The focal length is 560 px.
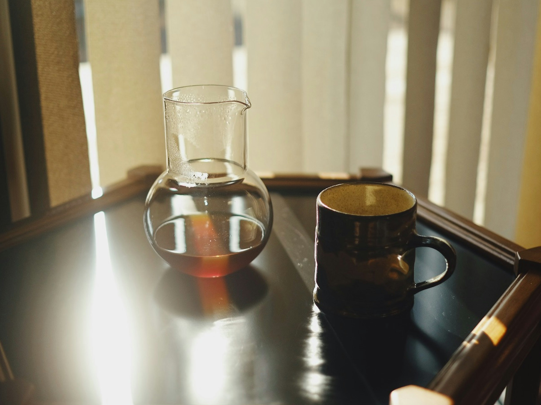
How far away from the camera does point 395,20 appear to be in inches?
45.7

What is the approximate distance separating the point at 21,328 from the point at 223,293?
17cm

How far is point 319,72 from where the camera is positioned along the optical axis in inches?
42.3

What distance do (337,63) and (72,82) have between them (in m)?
0.49

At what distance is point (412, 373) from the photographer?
41 centimetres

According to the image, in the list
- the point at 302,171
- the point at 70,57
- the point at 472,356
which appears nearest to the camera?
the point at 472,356

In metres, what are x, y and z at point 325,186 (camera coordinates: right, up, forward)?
(0.08, 0.02, 0.78)

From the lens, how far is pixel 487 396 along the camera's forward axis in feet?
1.30

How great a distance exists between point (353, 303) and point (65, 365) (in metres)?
0.23

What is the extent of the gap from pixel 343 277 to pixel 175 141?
21cm

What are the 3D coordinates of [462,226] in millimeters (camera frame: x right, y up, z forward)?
(216, -27, 635)

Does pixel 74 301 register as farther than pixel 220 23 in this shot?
No

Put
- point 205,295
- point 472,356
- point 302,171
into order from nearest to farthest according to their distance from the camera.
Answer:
point 472,356, point 205,295, point 302,171

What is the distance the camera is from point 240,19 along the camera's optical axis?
41.5 inches

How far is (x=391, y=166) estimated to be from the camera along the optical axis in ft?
4.65

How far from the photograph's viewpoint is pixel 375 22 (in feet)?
3.53

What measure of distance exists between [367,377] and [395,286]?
0.28 ft

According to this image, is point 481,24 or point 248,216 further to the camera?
point 481,24

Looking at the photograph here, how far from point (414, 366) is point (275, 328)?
11 cm

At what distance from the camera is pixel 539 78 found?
1.22 meters

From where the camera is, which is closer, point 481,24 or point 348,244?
point 348,244

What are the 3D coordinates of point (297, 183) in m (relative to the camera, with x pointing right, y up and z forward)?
(0.04, 0.03, 0.80)

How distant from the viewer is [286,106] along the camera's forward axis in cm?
106
